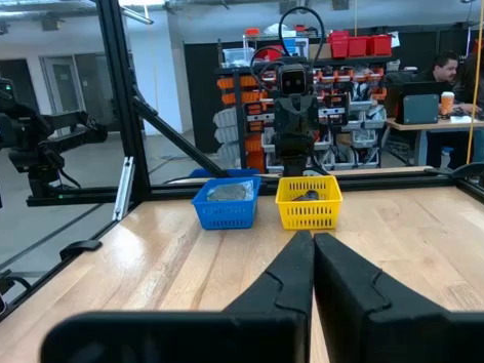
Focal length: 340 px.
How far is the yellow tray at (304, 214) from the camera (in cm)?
55.8
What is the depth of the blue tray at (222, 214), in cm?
59.2
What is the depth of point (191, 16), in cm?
421.4
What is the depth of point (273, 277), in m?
0.073
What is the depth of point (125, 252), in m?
0.536
